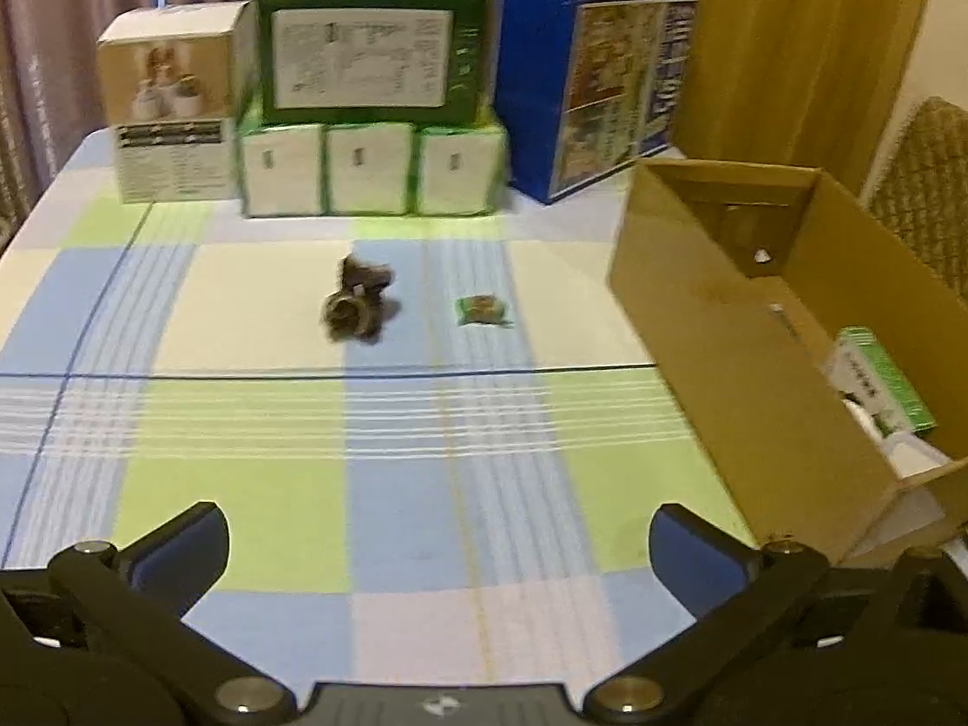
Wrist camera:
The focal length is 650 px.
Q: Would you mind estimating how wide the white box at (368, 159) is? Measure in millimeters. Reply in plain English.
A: The estimated width of the white box at (368, 159) is 79 millimeters.
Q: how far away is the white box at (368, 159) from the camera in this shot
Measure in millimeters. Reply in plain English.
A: Along the camera's viewing axis, the white box at (368, 159) is 586 millimeters out.
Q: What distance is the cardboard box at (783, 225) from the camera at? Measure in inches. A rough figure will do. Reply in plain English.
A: From the lens, the cardboard box at (783, 225) is about 22 inches away.
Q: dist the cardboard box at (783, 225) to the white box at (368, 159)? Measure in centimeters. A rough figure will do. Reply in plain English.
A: The cardboard box at (783, 225) and the white box at (368, 159) are 41 centimeters apart.
